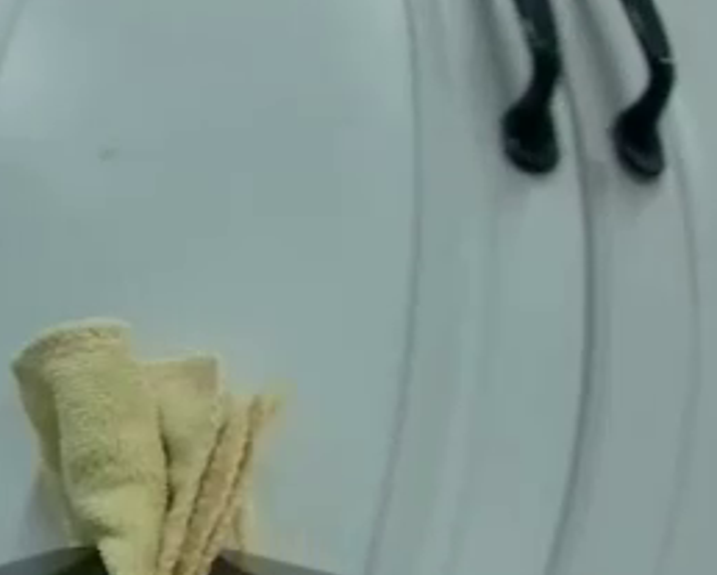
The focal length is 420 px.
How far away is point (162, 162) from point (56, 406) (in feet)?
0.310

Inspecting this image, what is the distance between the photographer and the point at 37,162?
0.134 meters

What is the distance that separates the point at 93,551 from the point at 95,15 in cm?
21.7

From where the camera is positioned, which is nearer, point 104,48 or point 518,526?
point 518,526

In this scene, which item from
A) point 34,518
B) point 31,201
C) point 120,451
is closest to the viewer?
point 120,451

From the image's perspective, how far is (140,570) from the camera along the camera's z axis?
0.225 feet

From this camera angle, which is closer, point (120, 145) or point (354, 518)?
point (354, 518)

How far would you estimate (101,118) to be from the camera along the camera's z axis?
0.140 meters

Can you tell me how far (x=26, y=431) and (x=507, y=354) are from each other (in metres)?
0.159

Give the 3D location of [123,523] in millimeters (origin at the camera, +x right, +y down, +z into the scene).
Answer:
(-46, 51, 70)

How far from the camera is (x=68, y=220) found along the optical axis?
129mm

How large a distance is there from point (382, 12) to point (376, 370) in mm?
127

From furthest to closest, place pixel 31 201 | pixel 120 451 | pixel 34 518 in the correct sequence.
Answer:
pixel 31 201, pixel 34 518, pixel 120 451

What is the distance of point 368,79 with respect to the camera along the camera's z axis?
0.474ft

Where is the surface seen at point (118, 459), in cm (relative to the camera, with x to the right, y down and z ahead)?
(-4.9, 3.7, 7.5)

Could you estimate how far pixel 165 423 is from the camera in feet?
0.272

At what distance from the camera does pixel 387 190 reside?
135 millimetres

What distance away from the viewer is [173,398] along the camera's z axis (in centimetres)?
8.6

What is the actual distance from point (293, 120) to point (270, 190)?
0.026 m

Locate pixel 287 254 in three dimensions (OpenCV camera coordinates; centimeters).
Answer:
(-2.1, -1.0, 12.9)

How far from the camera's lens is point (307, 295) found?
0.126 metres

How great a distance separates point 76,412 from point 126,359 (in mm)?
17
